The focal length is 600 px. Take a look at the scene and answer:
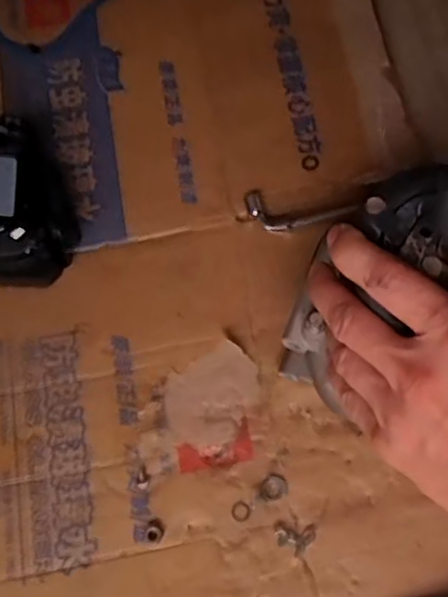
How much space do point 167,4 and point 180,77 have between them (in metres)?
0.087

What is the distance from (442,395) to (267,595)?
0.787ft

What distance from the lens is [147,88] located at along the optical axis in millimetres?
589

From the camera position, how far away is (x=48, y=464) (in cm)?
45.9

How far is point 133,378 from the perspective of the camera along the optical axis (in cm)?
48.0

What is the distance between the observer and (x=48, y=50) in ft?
2.004

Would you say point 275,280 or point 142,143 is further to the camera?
point 142,143

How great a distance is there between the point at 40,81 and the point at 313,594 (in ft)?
1.666

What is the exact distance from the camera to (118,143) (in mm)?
572

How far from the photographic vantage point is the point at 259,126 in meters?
0.563

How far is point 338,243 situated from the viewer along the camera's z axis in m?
0.289

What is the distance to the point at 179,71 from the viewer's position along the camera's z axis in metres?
0.588

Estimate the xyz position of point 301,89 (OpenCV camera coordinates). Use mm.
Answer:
(73, -191, 574)

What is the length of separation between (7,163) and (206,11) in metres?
0.269

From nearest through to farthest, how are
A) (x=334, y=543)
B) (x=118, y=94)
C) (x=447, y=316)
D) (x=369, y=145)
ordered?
(x=447, y=316) < (x=334, y=543) < (x=369, y=145) < (x=118, y=94)

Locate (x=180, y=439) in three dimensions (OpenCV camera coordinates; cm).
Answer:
(-3.4, 10.9, 45.6)

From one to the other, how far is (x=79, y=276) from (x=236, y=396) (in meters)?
0.169

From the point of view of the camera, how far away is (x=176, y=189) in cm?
53.9

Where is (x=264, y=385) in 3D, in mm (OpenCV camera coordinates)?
(32, 69, 471)

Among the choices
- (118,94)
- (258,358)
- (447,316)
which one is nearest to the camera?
(447,316)

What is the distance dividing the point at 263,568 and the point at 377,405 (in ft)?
0.672

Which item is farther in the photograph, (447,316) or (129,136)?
(129,136)

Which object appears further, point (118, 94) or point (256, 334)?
point (118, 94)
